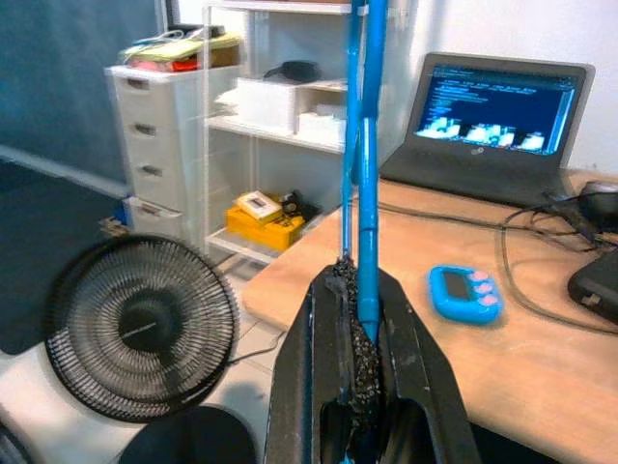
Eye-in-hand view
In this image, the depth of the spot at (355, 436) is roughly 7.0cm.
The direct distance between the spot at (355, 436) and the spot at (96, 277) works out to 75.8cm.
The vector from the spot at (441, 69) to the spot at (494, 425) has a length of 67.6cm.
